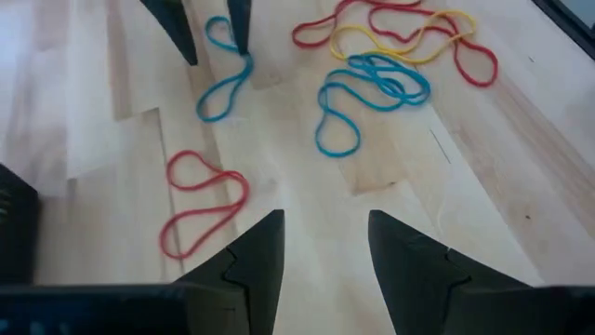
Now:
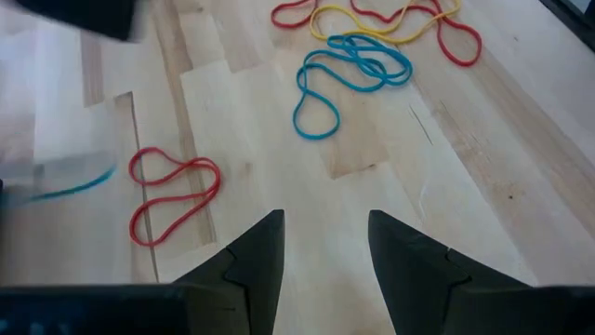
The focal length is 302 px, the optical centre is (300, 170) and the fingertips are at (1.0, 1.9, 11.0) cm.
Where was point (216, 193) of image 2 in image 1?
[241, 207]
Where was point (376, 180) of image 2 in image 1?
[396, 198]
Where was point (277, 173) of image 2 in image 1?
[300, 190]
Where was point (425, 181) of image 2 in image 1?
[443, 200]
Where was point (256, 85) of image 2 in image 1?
[278, 103]
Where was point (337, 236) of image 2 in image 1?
[356, 247]
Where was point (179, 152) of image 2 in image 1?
[206, 166]
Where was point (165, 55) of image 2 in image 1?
[190, 72]
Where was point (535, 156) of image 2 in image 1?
[551, 176]
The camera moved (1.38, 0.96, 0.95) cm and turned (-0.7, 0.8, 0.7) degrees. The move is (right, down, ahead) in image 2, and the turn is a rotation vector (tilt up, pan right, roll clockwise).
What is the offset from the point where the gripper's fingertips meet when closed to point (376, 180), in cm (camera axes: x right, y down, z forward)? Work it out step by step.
Same point in image 1: (396, 198)
Lens distortion: small
Corrected for the turn = (396, 198) rotated by (0.7, -0.8, -0.7) degrees = (392, 193)
Disparity in x = 392 - 376 = 16 px
Pixels from centre = 392 - 300 = 92 px
Depth = (focal length * move right - pixels from centre * move ahead) / disparity = (302 * 1.38 - 92 * 0.95) / 16 = (416.76 - 87.4) / 16 = 329.36 / 16 = 20.6 cm
Right of the camera = (x - centre x) * depth / focal length = (376 - 300) * 20.6 / 302 = 5.2 cm
Down from the camera = (y - centre y) * depth / focal length = (180 - 170) * 20.6 / 302 = 0.7 cm
From the fingertips = (right, down, depth) - fingertips = (5.2, 0.7, 20.6) - (1.0, 1.9, 11.0) = (4.2, -1.2, 9.6) cm
Between the fingers? no
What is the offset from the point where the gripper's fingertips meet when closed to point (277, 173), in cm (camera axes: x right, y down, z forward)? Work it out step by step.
Same point in image 1: (300, 190)
Lens distortion: small
Corrected for the turn = (300, 190) rotated by (0.7, -0.8, -0.7) degrees = (296, 186)
Disparity in x = 296 - 277 = 19 px
Pixels from centre = 296 - 300 = -4 px
Depth = (focal length * move right - pixels from centre * move ahead) / disparity = (302 * 1.38 - (-4) * 0.95) / 19 = (416.76 - (-3.8)) / 19 = 420.56 / 19 = 22.1 cm
Right of the camera = (x - centre x) * depth / focal length = (277 - 300) * 22.1 / 302 = -1.7 cm
Down from the camera = (y - centre y) * depth / focal length = (173 - 170) * 22.1 / 302 = 0.2 cm
From the fingertips = (right, down, depth) - fingertips = (-1.7, 0.2, 22.1) - (1.0, 1.9, 11.0) = (-2.7, -1.7, 11.1) cm
Between the fingers? no
